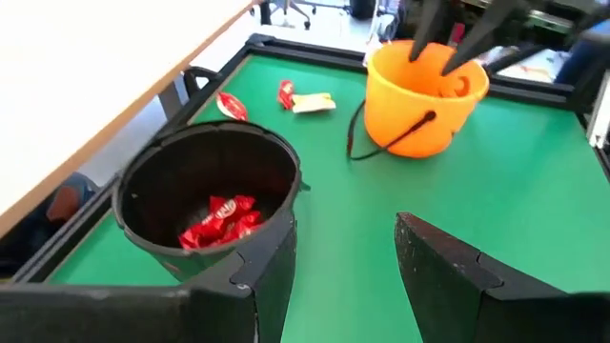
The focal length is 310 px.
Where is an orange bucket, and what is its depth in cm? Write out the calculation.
Position in the image: (396, 93)
Opposite edges: (366, 94), (475, 104)
Apparent span = √((475 − 366)² + (104 − 94)²) = 109 px
Physical span ≈ 15.4 cm
Depth = focal length × physical span / apparent span = 310 × 15.4 / 109 = 43.8 cm
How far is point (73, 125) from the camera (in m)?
0.52
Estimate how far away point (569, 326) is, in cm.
4.0
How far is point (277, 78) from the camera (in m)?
0.68
